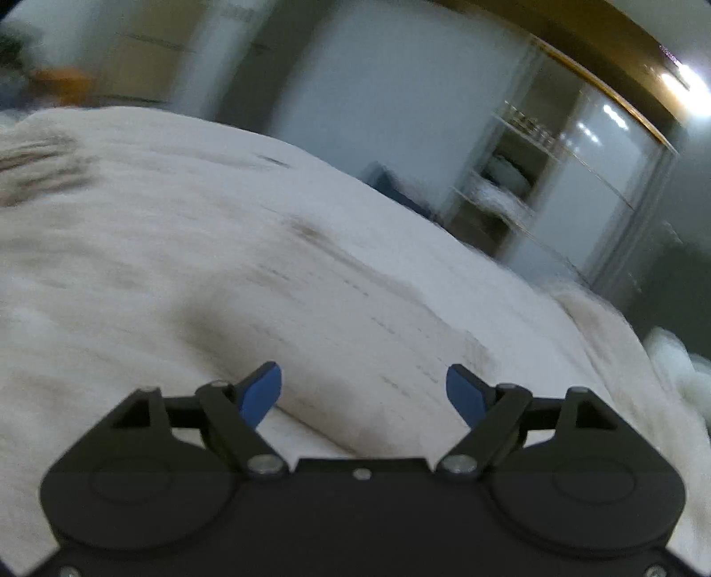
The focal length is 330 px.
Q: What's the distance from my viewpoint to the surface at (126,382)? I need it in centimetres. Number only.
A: 13.9
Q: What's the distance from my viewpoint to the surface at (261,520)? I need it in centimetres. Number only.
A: 4.2
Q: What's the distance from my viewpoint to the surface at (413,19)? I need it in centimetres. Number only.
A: 216.0
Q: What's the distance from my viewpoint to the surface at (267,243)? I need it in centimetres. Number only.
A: 36.0
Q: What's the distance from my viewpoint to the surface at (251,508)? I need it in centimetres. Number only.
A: 4.5
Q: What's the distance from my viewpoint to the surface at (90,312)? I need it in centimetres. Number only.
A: 15.6
